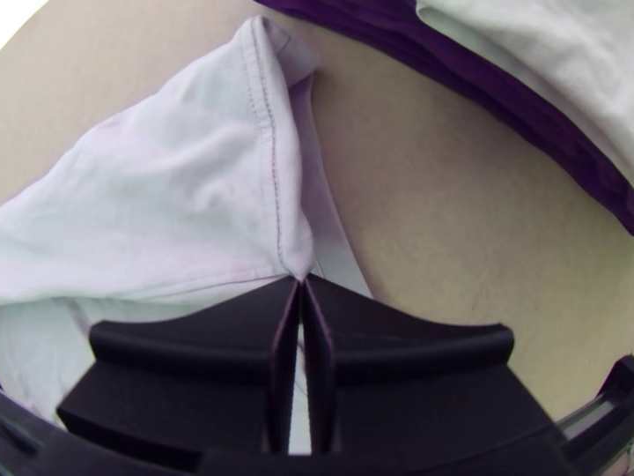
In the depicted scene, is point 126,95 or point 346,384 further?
point 126,95

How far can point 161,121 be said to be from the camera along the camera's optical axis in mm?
116

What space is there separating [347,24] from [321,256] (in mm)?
123

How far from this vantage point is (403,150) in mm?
148

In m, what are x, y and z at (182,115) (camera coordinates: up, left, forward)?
(0.052, 0.058, 0.114)

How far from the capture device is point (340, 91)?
144 mm

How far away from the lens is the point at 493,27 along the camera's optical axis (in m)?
0.07

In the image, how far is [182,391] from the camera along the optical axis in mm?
37

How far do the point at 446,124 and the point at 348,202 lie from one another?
0.225 feet

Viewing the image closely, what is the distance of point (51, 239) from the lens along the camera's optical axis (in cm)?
13.6

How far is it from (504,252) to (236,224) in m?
0.15

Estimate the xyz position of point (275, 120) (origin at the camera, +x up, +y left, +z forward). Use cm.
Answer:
(4.4, 1.6, 10.6)

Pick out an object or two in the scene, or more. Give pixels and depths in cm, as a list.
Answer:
- folded t-shirt [172, 176]: 11.4 cm

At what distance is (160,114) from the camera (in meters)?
0.12

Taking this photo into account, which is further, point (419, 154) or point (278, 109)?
point (419, 154)

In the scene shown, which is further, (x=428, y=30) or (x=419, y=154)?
(x=419, y=154)

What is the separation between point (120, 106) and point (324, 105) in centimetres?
13.3

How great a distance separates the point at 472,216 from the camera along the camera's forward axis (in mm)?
151
